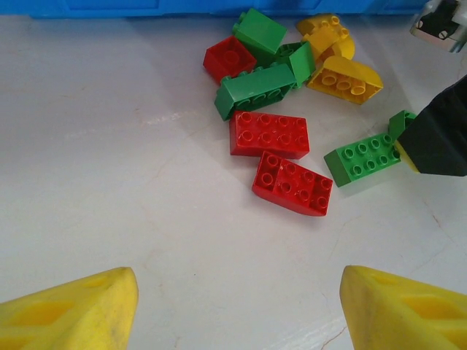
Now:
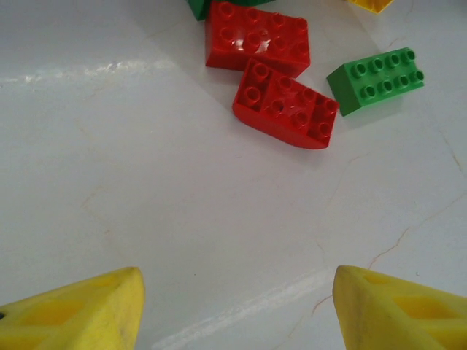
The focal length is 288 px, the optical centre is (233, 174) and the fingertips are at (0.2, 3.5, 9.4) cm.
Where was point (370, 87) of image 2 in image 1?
[357, 166]
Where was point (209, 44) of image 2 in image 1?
[233, 140]
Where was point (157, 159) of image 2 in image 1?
[196, 228]
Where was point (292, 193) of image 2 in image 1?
[299, 252]
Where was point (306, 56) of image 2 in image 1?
[306, 146]
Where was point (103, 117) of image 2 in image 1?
[158, 197]
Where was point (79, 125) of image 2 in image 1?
[140, 204]
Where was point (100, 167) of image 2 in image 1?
[155, 235]
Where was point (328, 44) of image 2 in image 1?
[323, 131]
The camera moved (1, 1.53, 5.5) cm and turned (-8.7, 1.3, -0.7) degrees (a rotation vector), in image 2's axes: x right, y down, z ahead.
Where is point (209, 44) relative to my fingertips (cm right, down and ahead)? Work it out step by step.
Same point in image 1: (233, 140)
Lens distortion: small
Corrected for the turn = (233, 140) rotated by (8.7, -1.3, 0.7) degrees = (227, 94)
Disparity in y = 94 - 44 = 50 px
Pixels from centre = 94 - 174 = -80 px
Depth = (focal length × move down - pixels from centre × move ahead) / disparity = (288 × 1.53 - (-80) × 5.5) / 50 = (440.64 - (-440)) / 50 = 880.64 / 50 = 17.6 cm
Right of the camera = (x - centre x) × depth / focal length = (209 - 233) × 17.6 / 288 = -1.5 cm
Down from the camera = (y - centre y) × depth / focal length = (44 - 174) × 17.6 / 288 = -7.9 cm
From the fingertips = (right, down, depth) - fingertips = (-1.5, -7.9, 17.6) - (0.2, 3.5, 9.4) = (-1.7, -11.4, 8.2) cm
If I closed now, would that point be between the fingertips? no
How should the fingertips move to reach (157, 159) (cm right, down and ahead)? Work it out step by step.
Same point in image 1: (196, 228)
Lens distortion: small
Corrected for the turn = (196, 228) rotated by (8.7, -1.3, 0.7) degrees = (190, 183)
Disparity in x = 190 - 157 = 33 px
Pixels from centre = 190 - 233 = -43 px
Depth = (focal length × move right - pixels from centre × move ahead) / disparity = (288 × 1 - (-43) × 5.5) / 33 = (288 - (-236.5)) / 33 = 524.5 / 33 = 15.9 cm
Right of the camera = (x - centre x) × depth / focal length = (157 - 233) × 15.9 / 288 = -4.2 cm
Down from the camera = (y - centre y) × depth / focal length = (159 - 174) × 15.9 / 288 = -0.8 cm
From the fingertips = (right, down, depth) - fingertips = (-4.2, -0.8, 15.9) - (0.2, 3.5, 9.4) = (-4.4, -4.3, 6.5) cm
If I closed now, would that point be between the fingertips? no
